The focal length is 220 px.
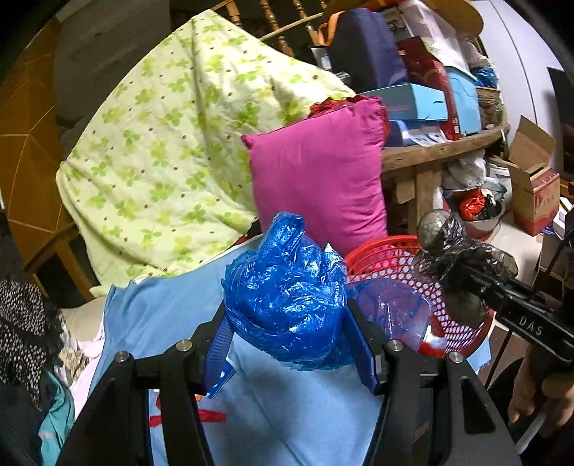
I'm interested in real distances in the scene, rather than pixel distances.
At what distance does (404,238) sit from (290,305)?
314 millimetres

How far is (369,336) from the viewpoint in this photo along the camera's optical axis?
0.082 meters

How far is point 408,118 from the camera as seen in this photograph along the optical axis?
0.472 metres

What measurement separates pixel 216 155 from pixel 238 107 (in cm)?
26.6

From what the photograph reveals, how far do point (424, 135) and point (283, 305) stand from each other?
0.713m

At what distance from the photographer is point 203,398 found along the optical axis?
1.020 ft

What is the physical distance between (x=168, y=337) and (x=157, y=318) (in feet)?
0.413

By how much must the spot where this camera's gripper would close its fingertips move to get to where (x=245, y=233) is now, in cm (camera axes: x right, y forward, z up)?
(-18.6, 85.2, 9.4)

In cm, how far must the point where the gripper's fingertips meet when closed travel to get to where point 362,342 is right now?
6.0

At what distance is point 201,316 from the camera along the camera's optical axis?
529 mm

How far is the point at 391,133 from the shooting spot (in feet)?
1.705

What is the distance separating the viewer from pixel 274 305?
0.091 meters

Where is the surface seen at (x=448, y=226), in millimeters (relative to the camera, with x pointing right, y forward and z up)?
(149, 162, 19)

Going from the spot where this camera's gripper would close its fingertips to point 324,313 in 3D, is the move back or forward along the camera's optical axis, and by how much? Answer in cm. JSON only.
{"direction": "back", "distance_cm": 3.6}

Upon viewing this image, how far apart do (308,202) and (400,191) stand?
281 millimetres

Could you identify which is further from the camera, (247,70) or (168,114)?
(168,114)

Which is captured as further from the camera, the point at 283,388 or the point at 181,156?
the point at 181,156

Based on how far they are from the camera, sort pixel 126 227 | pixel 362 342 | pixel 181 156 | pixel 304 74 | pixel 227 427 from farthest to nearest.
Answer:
pixel 181 156 → pixel 126 227 → pixel 304 74 → pixel 227 427 → pixel 362 342

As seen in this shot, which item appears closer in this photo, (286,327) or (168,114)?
(286,327)

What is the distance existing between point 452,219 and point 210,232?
92.7 centimetres

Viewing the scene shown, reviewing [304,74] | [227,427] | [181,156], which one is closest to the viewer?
[227,427]

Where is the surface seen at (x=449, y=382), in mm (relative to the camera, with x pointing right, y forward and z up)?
(54, 47, -45)

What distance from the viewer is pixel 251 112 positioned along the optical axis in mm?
663

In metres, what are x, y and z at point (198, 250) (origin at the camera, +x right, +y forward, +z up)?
(-0.387, 0.910, -0.015)

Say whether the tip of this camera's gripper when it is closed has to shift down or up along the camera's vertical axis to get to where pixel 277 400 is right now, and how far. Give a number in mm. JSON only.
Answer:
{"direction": "down", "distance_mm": 207}

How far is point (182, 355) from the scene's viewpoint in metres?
0.066

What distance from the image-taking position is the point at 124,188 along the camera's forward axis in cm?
83.6
